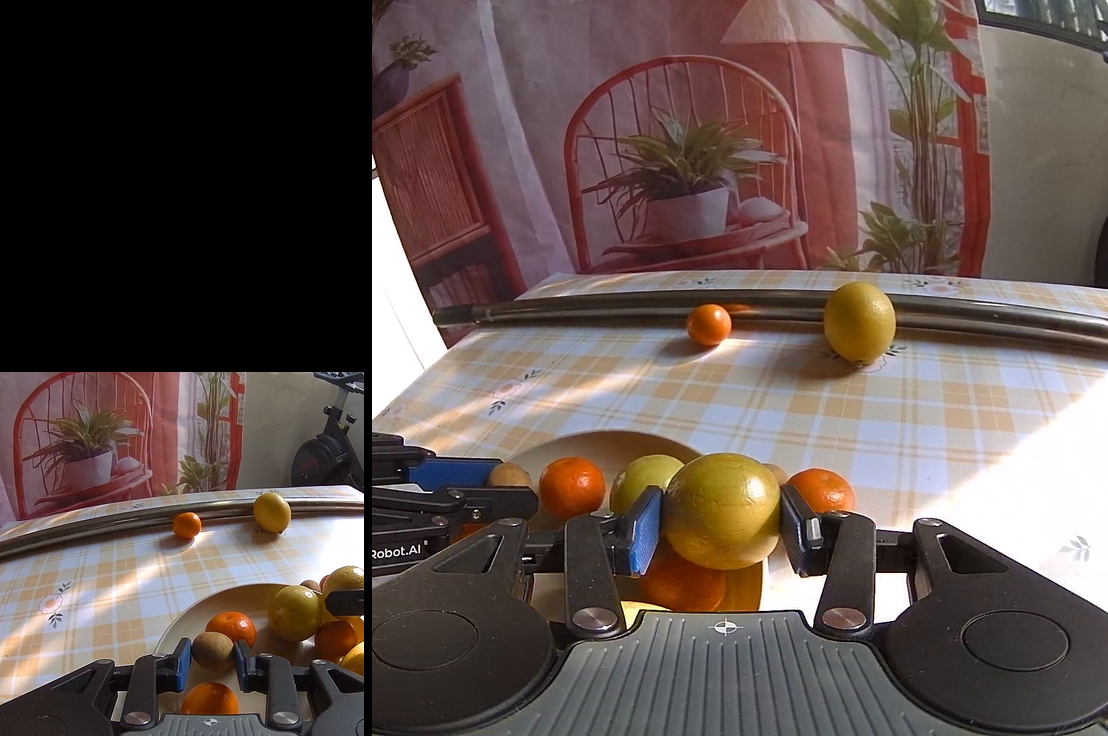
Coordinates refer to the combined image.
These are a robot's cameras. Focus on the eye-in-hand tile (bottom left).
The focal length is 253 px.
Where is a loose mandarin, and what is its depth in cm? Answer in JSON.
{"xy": [187, 524], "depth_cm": 32.3}
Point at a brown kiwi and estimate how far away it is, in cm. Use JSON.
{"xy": [213, 651], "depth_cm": 14.3}
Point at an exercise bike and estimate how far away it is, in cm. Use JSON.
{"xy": [350, 455], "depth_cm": 95.4}
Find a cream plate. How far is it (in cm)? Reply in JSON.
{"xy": [182, 623], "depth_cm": 19.6}
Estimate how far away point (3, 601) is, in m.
0.23
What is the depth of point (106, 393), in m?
0.45
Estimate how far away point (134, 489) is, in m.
0.69
